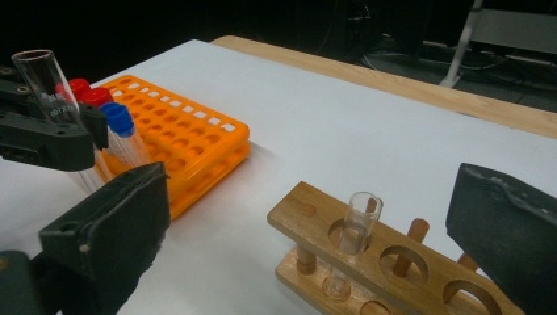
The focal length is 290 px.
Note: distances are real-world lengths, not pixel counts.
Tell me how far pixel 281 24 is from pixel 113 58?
86.9cm

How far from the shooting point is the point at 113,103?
0.218 m

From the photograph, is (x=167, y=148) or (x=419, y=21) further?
(x=419, y=21)

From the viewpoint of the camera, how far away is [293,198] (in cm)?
17.6

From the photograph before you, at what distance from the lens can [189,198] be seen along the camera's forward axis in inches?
10.52

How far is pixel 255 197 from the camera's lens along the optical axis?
289 millimetres

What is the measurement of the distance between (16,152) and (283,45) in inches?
63.94

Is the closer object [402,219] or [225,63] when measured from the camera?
[402,219]

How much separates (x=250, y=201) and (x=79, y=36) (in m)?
1.050

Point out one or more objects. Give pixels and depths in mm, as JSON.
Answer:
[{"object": "brown wooden tube rack", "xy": [394, 261], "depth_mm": 199}]

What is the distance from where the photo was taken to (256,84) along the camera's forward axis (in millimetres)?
461

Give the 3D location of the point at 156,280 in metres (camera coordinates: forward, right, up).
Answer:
(0.232, -0.099, -0.101)

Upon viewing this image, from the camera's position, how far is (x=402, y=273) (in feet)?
0.651

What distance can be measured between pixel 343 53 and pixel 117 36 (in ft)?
3.767

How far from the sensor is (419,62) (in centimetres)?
177.3

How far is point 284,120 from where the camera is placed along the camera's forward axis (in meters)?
0.385

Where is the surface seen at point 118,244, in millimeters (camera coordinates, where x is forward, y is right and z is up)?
(60, -34, -19)

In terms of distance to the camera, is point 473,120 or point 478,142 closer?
point 478,142
